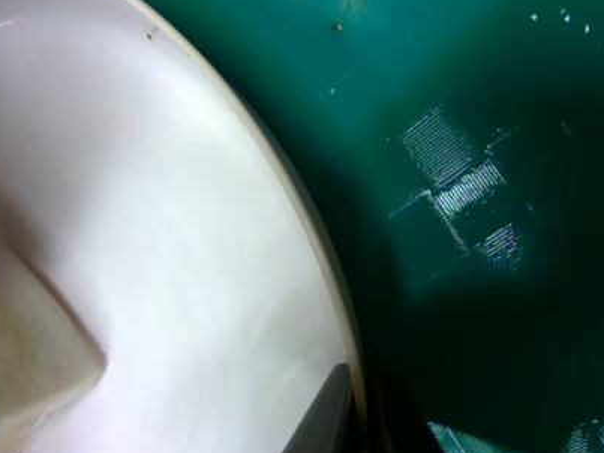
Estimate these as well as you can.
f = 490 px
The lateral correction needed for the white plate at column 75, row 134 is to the left.
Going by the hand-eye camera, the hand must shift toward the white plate up.
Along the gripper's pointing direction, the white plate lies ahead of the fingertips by 41mm.
